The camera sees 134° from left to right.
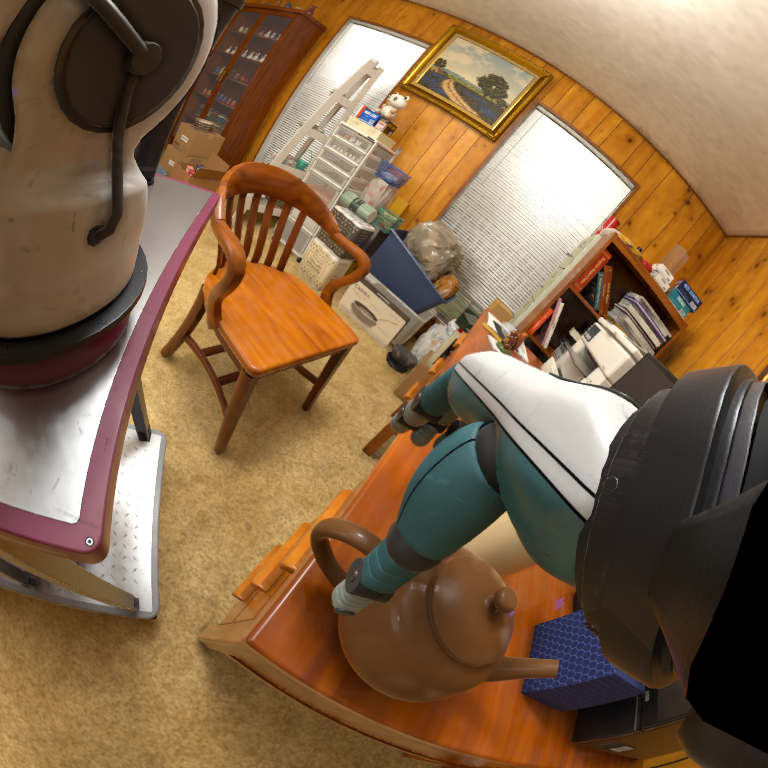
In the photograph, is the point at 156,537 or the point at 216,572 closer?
the point at 156,537

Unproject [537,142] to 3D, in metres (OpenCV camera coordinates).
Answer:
(1.091, -1.717, 1.722)

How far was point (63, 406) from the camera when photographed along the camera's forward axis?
0.127 meters

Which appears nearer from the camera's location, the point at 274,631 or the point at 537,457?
the point at 537,457

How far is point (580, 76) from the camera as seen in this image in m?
1.254

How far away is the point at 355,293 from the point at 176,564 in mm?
1870

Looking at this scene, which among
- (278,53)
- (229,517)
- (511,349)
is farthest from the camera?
(278,53)

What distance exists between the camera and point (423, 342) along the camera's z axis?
222.7cm

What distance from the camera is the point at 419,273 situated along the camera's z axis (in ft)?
6.709

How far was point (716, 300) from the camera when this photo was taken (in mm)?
1192

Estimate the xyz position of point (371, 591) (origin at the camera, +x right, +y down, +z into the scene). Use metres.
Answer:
(-0.005, 0.083, 0.114)

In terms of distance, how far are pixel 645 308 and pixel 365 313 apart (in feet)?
5.592

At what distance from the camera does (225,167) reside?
73.30 inches

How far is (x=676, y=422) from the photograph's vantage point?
0.035 m

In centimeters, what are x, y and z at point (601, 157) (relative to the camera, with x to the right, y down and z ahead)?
(152.1, -158.4, 156.1)

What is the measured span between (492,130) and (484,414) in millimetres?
2562

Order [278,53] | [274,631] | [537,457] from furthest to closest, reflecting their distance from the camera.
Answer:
[278,53], [274,631], [537,457]

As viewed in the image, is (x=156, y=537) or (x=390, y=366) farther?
(x=390, y=366)

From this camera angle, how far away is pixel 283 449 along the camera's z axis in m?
1.230

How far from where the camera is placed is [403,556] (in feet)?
0.326

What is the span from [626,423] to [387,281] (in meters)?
2.248

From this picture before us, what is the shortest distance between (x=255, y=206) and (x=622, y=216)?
7.474 ft

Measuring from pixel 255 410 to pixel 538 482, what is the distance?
133.2 centimetres
